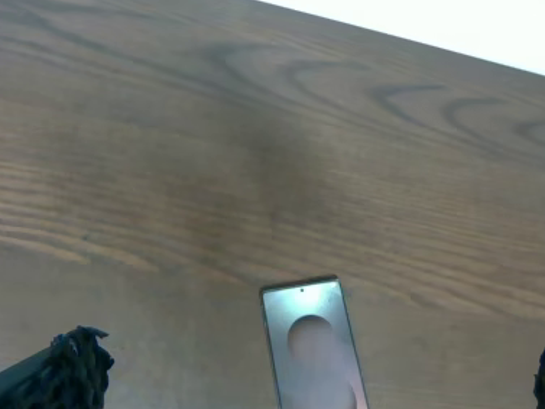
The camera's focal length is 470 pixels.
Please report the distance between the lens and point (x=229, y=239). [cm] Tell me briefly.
Measured from the camera, point (x=229, y=239) is 45.3 cm away.

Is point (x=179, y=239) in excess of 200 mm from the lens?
yes

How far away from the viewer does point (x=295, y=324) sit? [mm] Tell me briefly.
Measured from the camera, point (x=295, y=324) is 430 mm away.

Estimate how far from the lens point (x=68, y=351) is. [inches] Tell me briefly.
From where the picture was taken, point (x=68, y=351) is about 3.7 in away.

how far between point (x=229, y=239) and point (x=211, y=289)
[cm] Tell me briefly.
A string stretched from point (x=229, y=239) to point (x=211, y=289) would measure 5.1 cm.

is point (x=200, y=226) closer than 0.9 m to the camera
yes

